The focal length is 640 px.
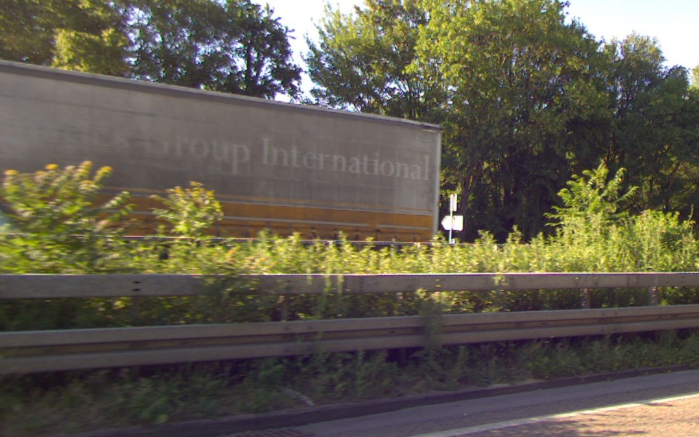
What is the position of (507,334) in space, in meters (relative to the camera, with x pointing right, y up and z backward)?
(1.78, -1.25, -6.98)

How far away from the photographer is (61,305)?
5743 mm

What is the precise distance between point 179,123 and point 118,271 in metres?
8.16

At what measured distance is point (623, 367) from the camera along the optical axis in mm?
7263

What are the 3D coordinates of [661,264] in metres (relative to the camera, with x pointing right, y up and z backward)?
(4.67, -0.66, -9.07)

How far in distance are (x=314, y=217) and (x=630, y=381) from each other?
29.0ft

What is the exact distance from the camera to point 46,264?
5.95 metres

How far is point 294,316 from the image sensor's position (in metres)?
6.52

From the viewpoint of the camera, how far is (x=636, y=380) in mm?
6859

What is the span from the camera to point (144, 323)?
5.73 metres

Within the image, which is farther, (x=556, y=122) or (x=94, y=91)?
(x=556, y=122)

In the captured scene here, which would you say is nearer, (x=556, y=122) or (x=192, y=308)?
(x=192, y=308)

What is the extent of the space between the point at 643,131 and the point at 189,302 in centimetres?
3640

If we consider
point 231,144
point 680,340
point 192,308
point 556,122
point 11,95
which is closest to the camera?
point 192,308

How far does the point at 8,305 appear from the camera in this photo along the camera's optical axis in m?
5.81

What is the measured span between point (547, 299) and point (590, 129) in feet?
105

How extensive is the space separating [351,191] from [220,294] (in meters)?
9.24

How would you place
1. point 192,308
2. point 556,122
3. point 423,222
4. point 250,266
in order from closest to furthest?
1. point 192,308
2. point 250,266
3. point 423,222
4. point 556,122

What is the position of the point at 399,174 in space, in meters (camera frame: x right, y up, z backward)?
(1.22, 1.00, -15.42)

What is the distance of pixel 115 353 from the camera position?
5401mm

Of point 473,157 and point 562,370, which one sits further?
point 473,157

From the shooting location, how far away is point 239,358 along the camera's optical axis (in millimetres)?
6309

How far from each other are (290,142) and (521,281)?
26.3ft
